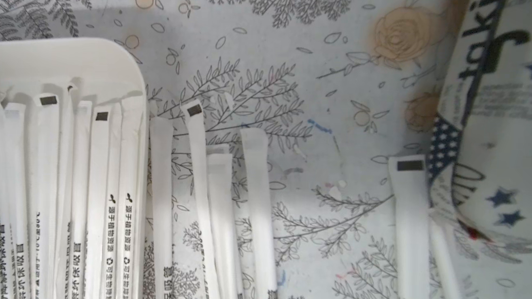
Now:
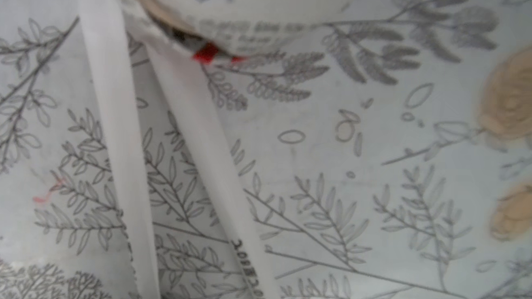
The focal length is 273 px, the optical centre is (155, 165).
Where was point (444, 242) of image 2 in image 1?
out of view
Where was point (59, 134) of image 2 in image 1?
[362, 246]
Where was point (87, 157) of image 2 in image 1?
[374, 261]
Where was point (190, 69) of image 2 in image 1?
[448, 233]
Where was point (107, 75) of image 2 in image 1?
[400, 225]
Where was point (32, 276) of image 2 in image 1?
out of view
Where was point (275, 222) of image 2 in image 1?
out of view
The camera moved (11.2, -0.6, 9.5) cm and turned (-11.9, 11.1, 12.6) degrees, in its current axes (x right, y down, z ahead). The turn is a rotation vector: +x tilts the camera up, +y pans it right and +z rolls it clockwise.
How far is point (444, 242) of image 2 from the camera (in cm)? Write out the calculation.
Same point in image 1: out of view, so can't triangulate
Depth ≈ 9.5 cm
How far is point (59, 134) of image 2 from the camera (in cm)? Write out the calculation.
Same point in image 1: (362, 246)
Lens distortion: small
Without the rotation = (362, 246) rotated by (11.9, -11.1, -12.6) degrees = (290, 147)
Shift in x = 290 - 59 = 231 px
Pixels from centre = 290 - 155 = 135 px
Depth = (focal length · move right - pixels from centre · move ahead) / shift = (273 · 11.2 - 135 · 9.5) / 231 = (3057.6 - 1282.5) / 231 = 1775.1 / 231 = 7.7 cm
